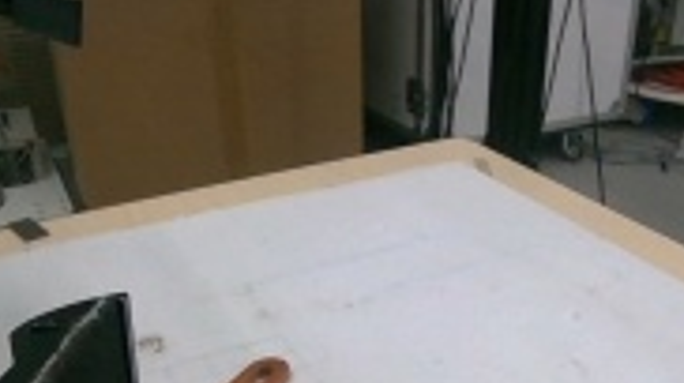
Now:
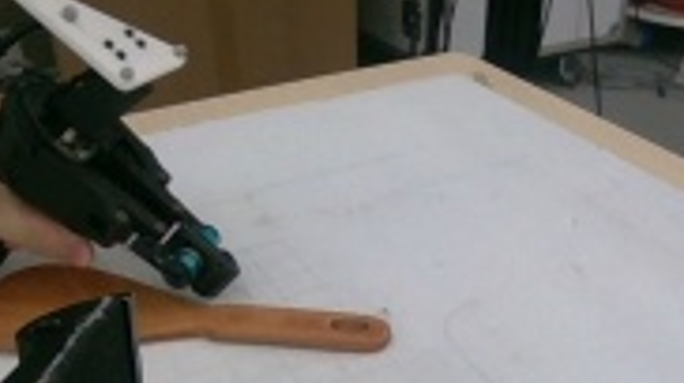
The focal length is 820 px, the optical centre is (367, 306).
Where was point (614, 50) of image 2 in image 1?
[616, 126]
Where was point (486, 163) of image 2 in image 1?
[487, 253]
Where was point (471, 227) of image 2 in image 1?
[472, 321]
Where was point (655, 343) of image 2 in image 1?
out of view
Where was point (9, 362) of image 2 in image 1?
out of view
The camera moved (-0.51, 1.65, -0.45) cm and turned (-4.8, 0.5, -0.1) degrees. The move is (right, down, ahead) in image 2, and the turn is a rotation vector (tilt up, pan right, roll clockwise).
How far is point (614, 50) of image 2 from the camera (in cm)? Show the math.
In image 1: (616, 126)
Lens distortion: small
With the camera's turn undone = (616, 126) rotated by (4.8, -0.5, 0.1) degrees = (614, 53)
Shift in y = 53 - 50 = 3 px, too small to triangulate
Estimated depth ≈ 300.3 cm
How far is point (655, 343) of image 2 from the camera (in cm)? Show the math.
In image 1: out of view, so can't triangulate
Estimated depth ≈ 41.4 cm
